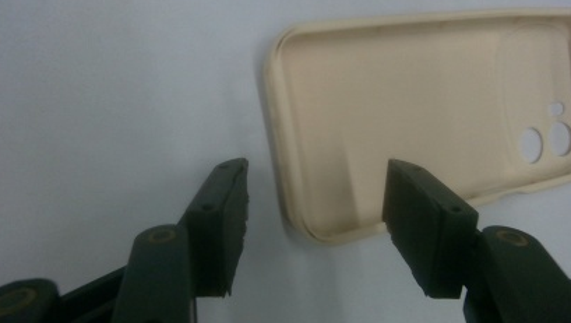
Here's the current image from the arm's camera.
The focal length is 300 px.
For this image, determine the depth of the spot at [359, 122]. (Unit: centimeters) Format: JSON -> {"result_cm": 12.8}
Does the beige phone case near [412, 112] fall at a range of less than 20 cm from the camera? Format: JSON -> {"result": true}
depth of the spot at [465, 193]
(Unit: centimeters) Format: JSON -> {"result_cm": 14.3}
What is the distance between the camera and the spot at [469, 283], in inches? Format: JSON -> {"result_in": 2.7}
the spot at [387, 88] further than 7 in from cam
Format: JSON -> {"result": false}
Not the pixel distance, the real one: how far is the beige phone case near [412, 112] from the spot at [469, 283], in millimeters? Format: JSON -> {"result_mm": 84}
